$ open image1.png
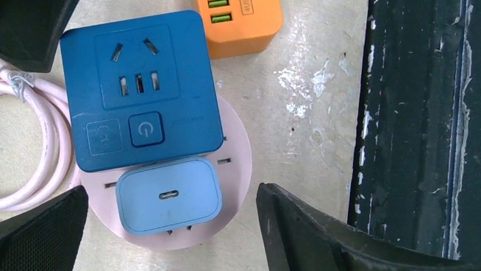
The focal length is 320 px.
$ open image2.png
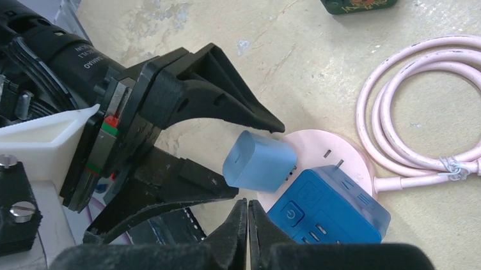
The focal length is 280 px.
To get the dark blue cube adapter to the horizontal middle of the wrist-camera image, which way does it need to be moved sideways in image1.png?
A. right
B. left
A. right
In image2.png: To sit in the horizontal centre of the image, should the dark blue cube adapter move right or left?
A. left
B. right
A. left
